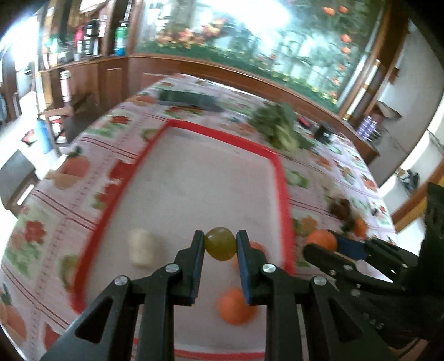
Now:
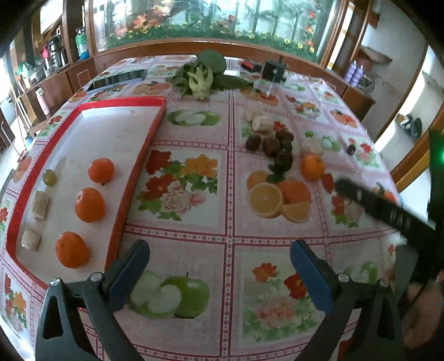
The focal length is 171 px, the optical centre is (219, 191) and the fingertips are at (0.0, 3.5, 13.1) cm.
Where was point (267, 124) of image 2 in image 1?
[337, 193]
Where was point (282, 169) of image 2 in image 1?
[347, 230]
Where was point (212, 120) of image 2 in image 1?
[305, 183]
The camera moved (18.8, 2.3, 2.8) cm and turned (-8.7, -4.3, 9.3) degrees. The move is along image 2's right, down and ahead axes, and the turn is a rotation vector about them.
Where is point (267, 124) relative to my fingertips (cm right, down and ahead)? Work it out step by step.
In image 1: (337, 193)
Lens distortion: too large to triangulate
Estimated depth: about 23.6 cm
Right of the camera: about 7.1 cm
Down from the camera: about -10.0 cm
From the fingertips = (right, down, depth) - fingertips = (7.1, -10.0, 23.6) - (0.0, 3.5, 13.1) = (7.1, -13.5, 10.5) cm
Is that point where the fingertips would close? no
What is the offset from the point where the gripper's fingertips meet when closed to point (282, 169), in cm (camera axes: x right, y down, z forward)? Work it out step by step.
In image 1: (347, 230)
Lens distortion: too large to triangulate
Estimated depth: about 20.9 cm
Right of the camera: about 8.1 cm
Down from the camera: about -2.8 cm
From the fingertips = (right, down, depth) - fingertips = (8.1, -2.8, 20.9) - (0.0, 3.5, 13.1) = (8.1, -6.3, 7.8) cm
Is that point where the fingertips would close? no
